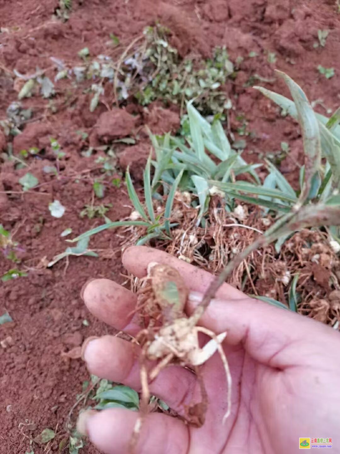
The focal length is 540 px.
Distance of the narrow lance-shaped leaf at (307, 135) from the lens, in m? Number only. 0.279
